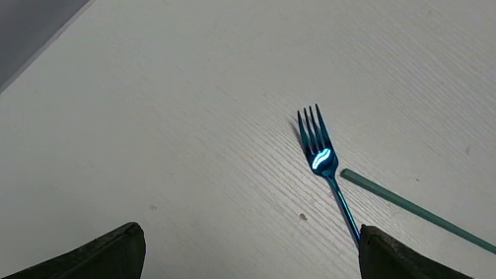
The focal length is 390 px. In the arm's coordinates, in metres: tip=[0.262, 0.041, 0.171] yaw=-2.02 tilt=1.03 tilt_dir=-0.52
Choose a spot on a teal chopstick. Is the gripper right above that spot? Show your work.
Teal chopstick: at (348, 174)
Going straight down, the gripper lands at: (236, 237)
Gap right in the picture ~ 0.090 m
Gap up in the picture ~ 0.051 m
Picture right, in the arm's axes = (cos(yaw), sin(yaw)) = (cos(-2.02), sin(-2.02)) = (-0.434, -0.901)
Picture up, in the arm's axes = (-sin(yaw), cos(yaw)) = (0.901, -0.434)
Move = gap right * picture right + gap up * picture up = 0.090 * (-0.434, -0.901) + 0.051 * (0.901, -0.434) = (0.007, -0.103) m
Goal = tip + move = (0.262, 0.041) + (0.007, -0.103) = (0.269, -0.062) m
Length of the move = sqrt(0.007**2 + (-0.103)**2) = 0.103 m
Lined up (within 0.02 m)? 0.103 >= 0.02, so no
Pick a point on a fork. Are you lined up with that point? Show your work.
Fork: at (318, 148)
Going straight down, the gripper lands at: (236, 237)
Gap right in the picture ~ 0.065 m
Gap up in the picture ~ 0.074 m
Picture right, in the arm's axes = (cos(yaw), sin(yaw)) = (cos(-2.02), sin(-2.02)) = (-0.434, -0.901)
Picture up, in the arm's axes = (-sin(yaw), cos(yaw)) = (0.901, -0.434)
Move = gap right * picture right + gap up * picture up = 0.065 * (-0.434, -0.901) + 0.074 * (0.901, -0.434) = (0.038, -0.091) m
Goal = tip + move = (0.262, 0.041) + (0.038, -0.091) = (0.300, -0.050) m
Length of the move = sqrt(0.038**2 + (-0.091)**2) = 0.099 m
Lined up (within 0.02 m)? 0.099 >= 0.02, so no
